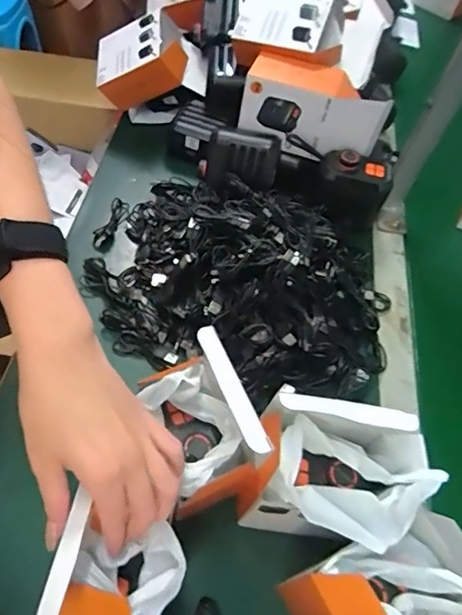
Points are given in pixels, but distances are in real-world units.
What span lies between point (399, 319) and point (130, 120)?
48.7 centimetres

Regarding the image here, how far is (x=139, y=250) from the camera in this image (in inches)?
24.08

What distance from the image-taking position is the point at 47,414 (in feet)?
0.922

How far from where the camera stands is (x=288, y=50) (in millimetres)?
629

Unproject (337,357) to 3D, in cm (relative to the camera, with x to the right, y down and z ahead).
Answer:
(10.9, 5.0, 55.2)

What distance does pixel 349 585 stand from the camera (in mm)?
346

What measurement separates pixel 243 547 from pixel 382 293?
13.26 inches

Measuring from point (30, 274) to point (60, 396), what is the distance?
74mm

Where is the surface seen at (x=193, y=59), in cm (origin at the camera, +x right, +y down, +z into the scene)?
(-5.9, -38.9, 75.1)

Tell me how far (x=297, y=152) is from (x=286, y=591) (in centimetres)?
50.2

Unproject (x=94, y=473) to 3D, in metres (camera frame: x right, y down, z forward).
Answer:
(-0.078, 0.093, 0.282)

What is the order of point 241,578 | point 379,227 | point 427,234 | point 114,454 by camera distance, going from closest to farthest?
point 114,454 < point 241,578 < point 379,227 < point 427,234

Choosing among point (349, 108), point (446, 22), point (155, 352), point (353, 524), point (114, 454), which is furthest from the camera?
point (446, 22)

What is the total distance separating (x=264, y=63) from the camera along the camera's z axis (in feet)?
2.076

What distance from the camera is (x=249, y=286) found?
53.8cm

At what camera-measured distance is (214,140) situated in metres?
0.654

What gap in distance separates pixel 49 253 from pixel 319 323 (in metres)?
0.335

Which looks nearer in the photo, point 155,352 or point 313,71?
point 155,352

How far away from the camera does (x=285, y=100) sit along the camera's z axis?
62.0 centimetres

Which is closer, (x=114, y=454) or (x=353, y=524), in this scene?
(x=114, y=454)

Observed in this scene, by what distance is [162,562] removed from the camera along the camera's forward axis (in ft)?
1.139

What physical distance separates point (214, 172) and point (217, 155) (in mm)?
27

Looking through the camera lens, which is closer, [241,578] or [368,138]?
[241,578]
